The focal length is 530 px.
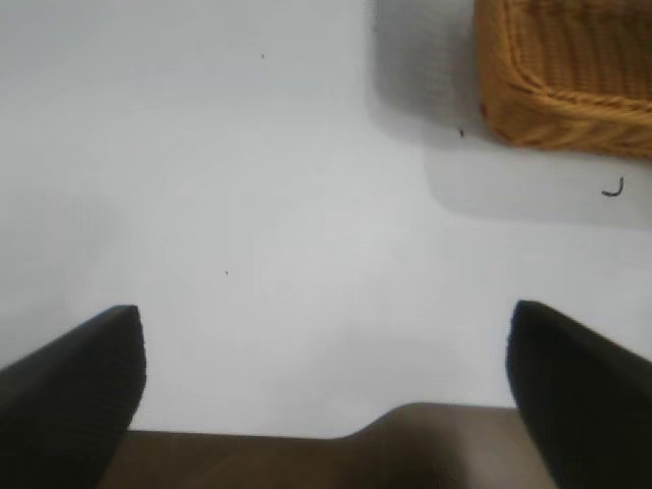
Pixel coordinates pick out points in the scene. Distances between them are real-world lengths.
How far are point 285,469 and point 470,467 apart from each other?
0.379 feet

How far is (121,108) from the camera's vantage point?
0.390 metres

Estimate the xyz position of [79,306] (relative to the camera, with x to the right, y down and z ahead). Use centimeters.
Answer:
(-16.1, 4.8, 33.8)

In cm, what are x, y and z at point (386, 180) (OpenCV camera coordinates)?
(4.1, -3.8, 39.8)

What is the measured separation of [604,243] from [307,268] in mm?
228

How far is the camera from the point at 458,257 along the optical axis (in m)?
0.384

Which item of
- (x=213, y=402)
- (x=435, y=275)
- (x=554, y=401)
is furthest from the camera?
(x=435, y=275)

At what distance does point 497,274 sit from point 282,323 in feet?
0.522

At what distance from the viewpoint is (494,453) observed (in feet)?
1.107

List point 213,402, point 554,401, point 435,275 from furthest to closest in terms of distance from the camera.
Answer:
point 435,275 → point 213,402 → point 554,401

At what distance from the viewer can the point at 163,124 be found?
1.281 ft

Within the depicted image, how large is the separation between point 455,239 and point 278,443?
18.7cm

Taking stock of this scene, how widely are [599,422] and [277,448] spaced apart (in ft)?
0.873

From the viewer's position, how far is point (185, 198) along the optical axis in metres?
0.373

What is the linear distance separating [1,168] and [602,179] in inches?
17.54

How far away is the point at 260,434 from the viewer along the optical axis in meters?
0.324

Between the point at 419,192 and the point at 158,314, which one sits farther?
the point at 419,192

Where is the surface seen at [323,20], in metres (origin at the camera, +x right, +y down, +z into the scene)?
(-0.007, -0.176, 0.443)

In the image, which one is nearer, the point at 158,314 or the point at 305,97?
the point at 158,314

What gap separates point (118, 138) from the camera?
382 mm

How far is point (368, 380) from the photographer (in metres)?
0.343

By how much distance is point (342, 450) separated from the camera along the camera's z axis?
0.326 meters

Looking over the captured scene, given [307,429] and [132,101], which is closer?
[307,429]
